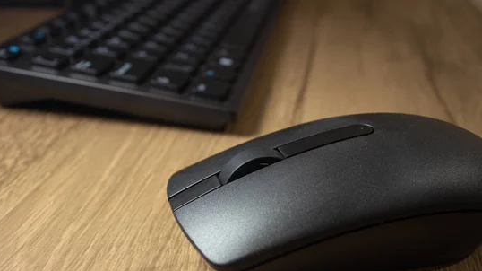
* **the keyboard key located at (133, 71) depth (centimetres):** 25.2
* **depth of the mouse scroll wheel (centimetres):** 18.6
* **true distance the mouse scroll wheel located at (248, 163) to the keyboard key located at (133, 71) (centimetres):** 8.2
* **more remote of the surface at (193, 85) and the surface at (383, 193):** surface at (193, 85)
